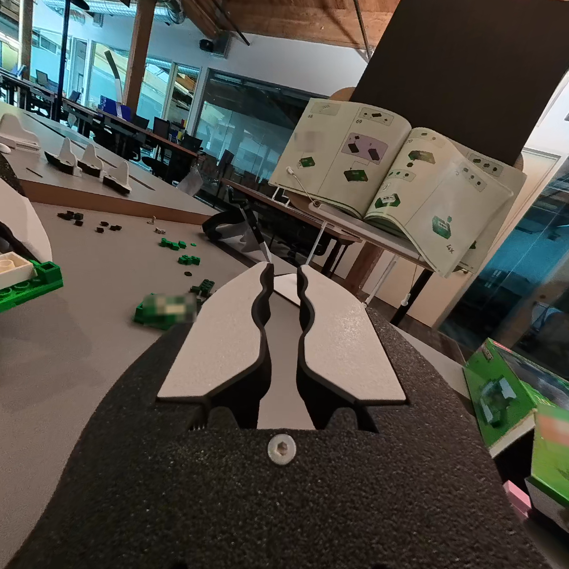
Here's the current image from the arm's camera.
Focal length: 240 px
Please tell me the depth of the surface at x=161, y=333 as seen from the camera. (Unit: centimeters) Reply in plain English.
Answer: The camera sees the surface at x=161, y=333 at a depth of 22.5 cm.
Quick one: depth of the surface at x=268, y=98 in centimeters? Reply in plain English.
Answer: The surface at x=268, y=98 has a depth from the camera of 433.5 cm.
Depth-wise, the surface at x=107, y=124 or the surface at x=398, y=24: which comes first? Reply in plain English.
Answer: Between the surface at x=107, y=124 and the surface at x=398, y=24, the one that comes first in depth is the surface at x=398, y=24.
dist the surface at x=464, y=18 to the surface at x=268, y=98 in centimeters? Reply in plain English.
Answer: The surface at x=464, y=18 and the surface at x=268, y=98 are 495.1 cm apart.
Depth of the surface at x=464, y=18 from the viewer in centimeters? Reply in plain English.
Answer: From the lens, the surface at x=464, y=18 is about 39.1 cm away.
Quick check: how far is the surface at x=310, y=116 from the surface at x=161, y=333 in centimeters? Reply in plain English.
Answer: distance from the surface at x=310, y=116 to the surface at x=161, y=333 is roughly 44.5 cm
